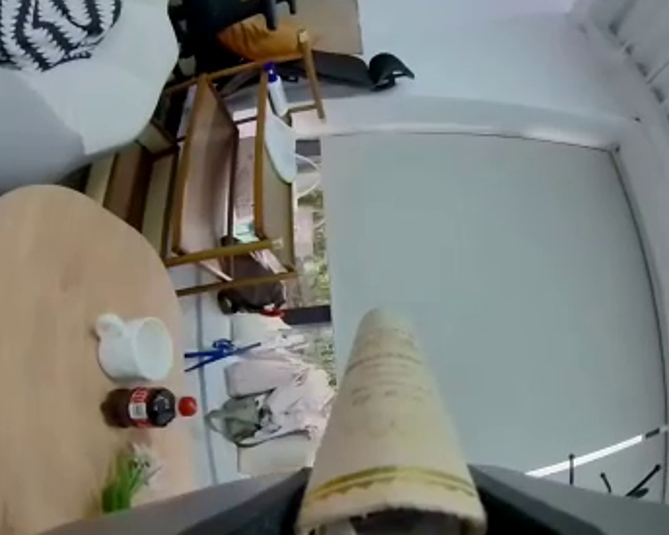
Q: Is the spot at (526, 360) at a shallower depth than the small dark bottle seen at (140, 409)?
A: Nope
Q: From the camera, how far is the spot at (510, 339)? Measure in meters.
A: 1.118m
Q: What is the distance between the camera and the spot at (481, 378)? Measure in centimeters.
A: 108.1cm
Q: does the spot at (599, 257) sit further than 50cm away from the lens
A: Yep
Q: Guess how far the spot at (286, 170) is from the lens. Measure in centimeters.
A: 98.3cm
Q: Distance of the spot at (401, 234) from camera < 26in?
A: Nope
